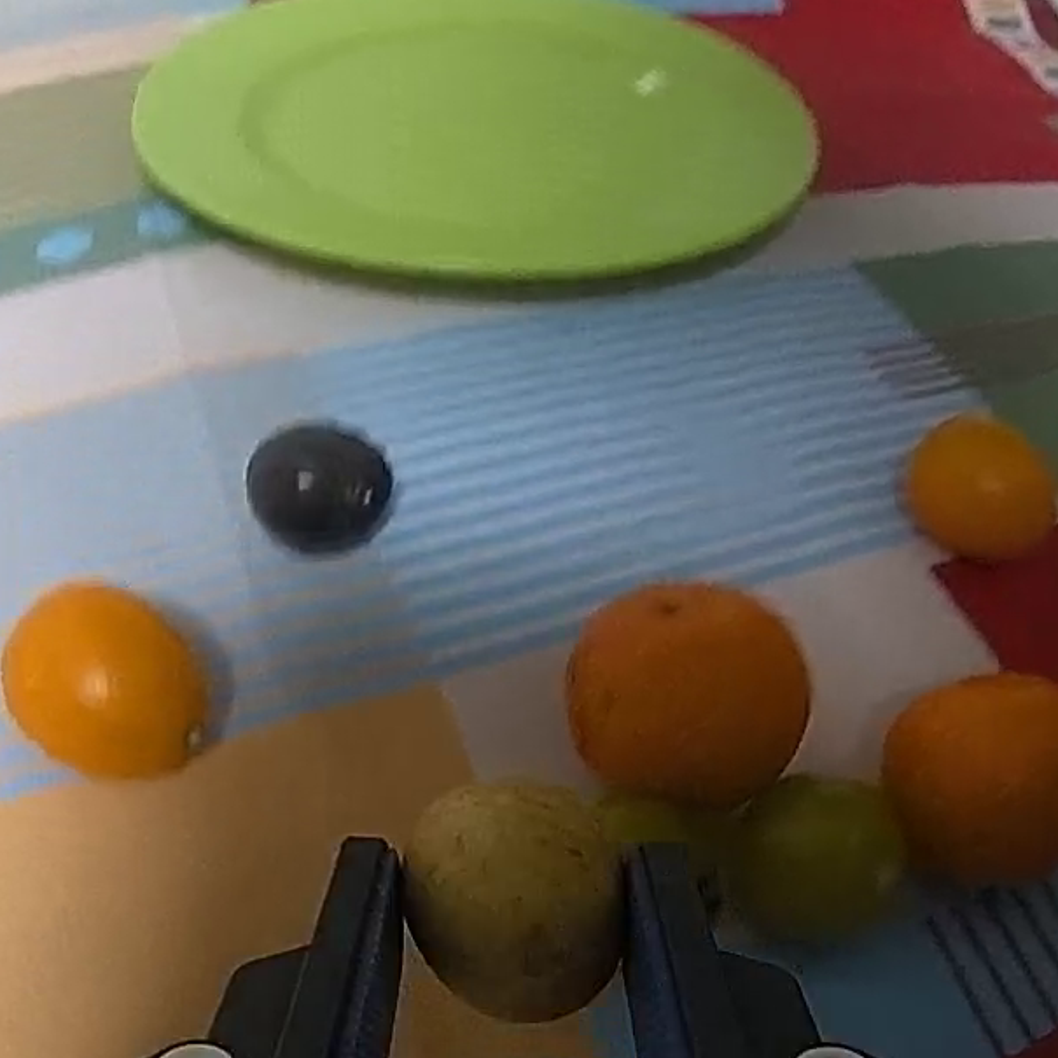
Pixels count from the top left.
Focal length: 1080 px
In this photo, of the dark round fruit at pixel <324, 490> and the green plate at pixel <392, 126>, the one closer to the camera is the dark round fruit.
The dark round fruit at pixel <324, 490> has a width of 1 inch.
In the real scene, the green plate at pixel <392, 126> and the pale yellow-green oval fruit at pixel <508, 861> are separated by 11 inches, point to point.
